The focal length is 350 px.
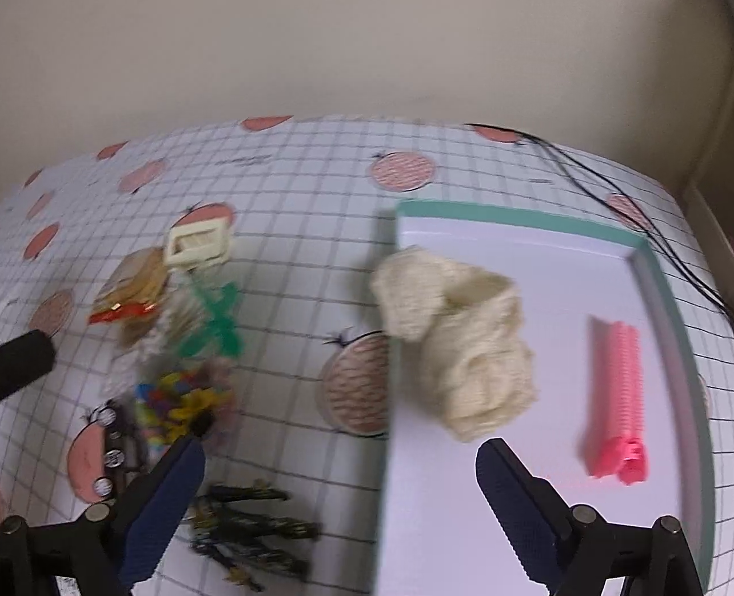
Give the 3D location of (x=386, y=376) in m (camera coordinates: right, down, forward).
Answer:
(0.012, 0.047, 0.207)

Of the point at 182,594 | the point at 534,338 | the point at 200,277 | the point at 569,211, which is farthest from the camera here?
the point at 569,211

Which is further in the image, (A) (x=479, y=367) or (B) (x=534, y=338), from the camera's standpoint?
(B) (x=534, y=338)

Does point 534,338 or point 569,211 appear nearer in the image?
point 534,338

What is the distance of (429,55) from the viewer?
1.170 feet

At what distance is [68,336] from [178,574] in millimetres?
228

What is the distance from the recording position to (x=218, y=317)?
21.4 cm

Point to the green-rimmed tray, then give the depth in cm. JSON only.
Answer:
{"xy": [503, 215], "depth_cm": 25.5}

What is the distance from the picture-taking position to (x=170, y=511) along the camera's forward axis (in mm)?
68

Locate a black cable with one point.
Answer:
(617, 181)

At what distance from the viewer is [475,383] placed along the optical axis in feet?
0.493

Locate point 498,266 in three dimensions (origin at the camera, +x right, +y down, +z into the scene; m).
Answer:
(0.099, -0.026, 0.251)

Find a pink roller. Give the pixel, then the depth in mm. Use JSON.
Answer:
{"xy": [617, 394], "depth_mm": 170}

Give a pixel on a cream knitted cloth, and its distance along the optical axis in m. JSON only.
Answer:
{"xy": [463, 347], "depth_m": 0.154}

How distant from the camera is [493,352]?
0.531 ft

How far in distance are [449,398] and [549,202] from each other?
0.250m

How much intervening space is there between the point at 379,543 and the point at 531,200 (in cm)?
30.8

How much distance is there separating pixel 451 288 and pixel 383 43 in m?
0.349

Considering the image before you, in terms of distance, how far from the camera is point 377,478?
17.2 centimetres

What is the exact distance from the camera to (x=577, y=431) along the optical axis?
17.9 centimetres

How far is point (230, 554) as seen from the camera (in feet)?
0.474
